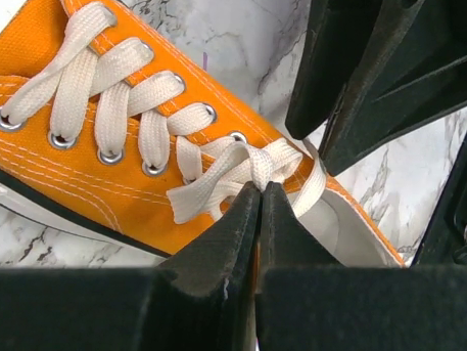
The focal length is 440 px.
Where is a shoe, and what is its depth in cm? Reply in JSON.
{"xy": [27, 86], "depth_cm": 13.8}
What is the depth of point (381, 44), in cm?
16.7
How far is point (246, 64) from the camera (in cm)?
25.4
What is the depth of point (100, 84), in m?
0.154
